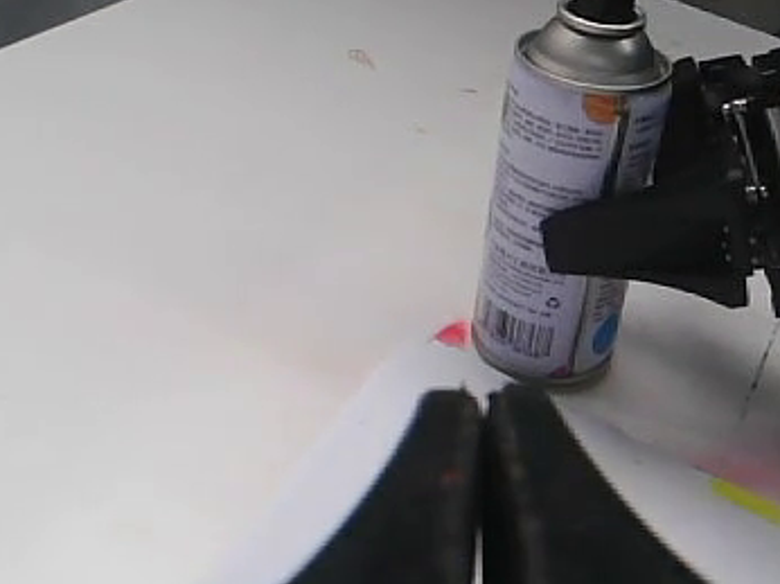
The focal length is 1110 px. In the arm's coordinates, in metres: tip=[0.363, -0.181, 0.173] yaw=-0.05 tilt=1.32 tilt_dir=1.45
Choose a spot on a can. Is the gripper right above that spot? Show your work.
Can: pixel (537, 163)
Where the gripper would land: below the image
Offset right in the image ≈ 0.050 m
Offset up in the image ≈ 0.254 m
Image right, in the arm's axes = (cos(yaw), sin(yaw)) = (cos(-0.05), sin(-0.05)) = (0.999, -0.050)
Image up, in the arm's axes = (-sin(yaw), cos(yaw)) = (0.050, 0.999)
Move = offset right × image right + offset up × image up = 0.050 × (0.999, -0.050) + 0.254 × (0.050, 0.999) = (0.063, 0.251) m
New position = tip + move = (0.363, -0.181) + (0.063, 0.251) = (0.426, 0.070) m
Length of the move = √(0.063² + 0.251²) = 0.259 m
Lined up (within 0.02 m)? 0.259 ≥ 0.02, so no
